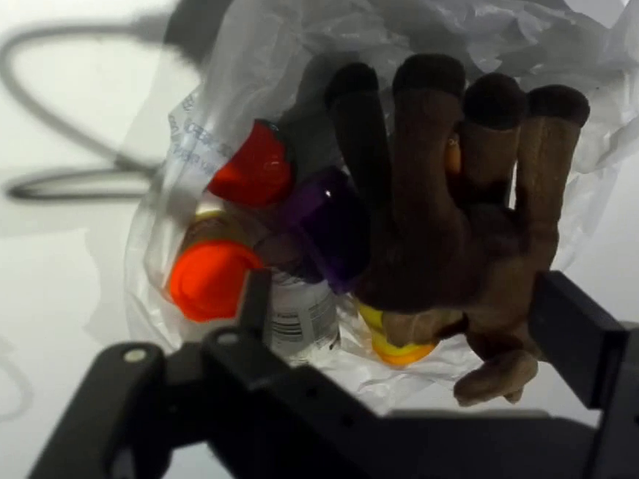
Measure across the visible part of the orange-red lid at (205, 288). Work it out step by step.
Actual size: about 4.9 cm
Endpoints: (189, 318), (231, 241)
Size in the image = sqrt((231 - 189)^2 + (318 - 241)^2) = 88 px
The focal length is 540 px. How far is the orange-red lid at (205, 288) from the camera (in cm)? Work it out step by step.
Distance from the camera = focal length * actual size / size in the image = 540 * 4.9 / 88 = 30.1 cm
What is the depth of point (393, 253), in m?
0.235
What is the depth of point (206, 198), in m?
0.277
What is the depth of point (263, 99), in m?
0.262
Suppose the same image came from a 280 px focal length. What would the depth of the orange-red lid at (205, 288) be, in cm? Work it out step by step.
Distance from the camera = focal length * actual size / size in the image = 280 * 4.9 / 88 = 15.6 cm
